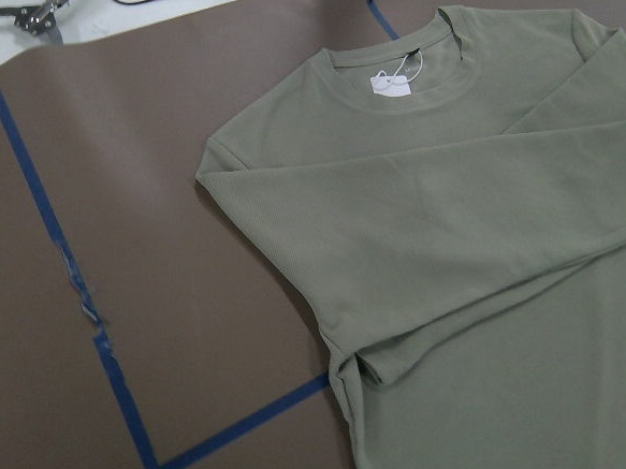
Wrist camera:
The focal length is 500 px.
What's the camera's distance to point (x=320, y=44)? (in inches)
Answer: 21.2 in
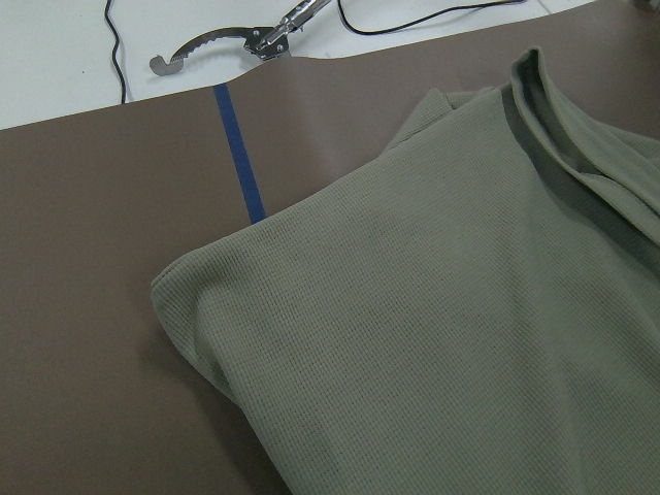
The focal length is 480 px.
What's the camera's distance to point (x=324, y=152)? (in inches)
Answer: 12.9 in
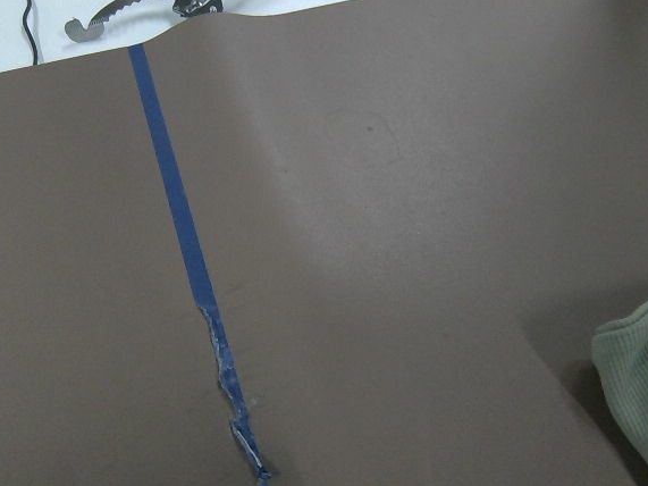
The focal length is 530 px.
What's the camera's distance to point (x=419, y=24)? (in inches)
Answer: 14.6 in
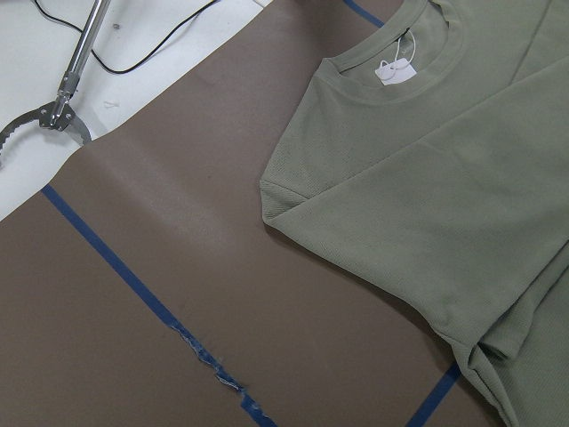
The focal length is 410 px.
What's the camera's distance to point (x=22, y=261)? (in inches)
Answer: 15.2 in
